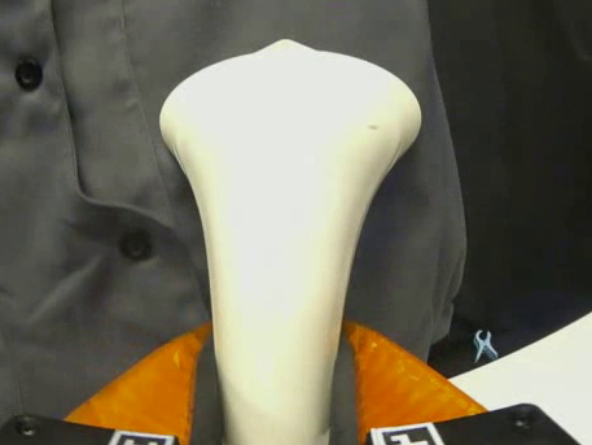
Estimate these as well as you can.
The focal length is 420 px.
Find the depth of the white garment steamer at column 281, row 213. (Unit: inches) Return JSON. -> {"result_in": 5.1}
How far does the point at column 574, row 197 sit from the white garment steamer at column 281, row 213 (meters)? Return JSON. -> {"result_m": 1.008}
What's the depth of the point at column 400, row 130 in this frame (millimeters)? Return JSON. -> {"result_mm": 151}
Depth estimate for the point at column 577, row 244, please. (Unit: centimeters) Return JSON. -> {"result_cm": 89.5}
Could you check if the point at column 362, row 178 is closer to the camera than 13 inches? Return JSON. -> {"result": true}
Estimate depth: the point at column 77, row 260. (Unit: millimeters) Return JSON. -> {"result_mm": 188}
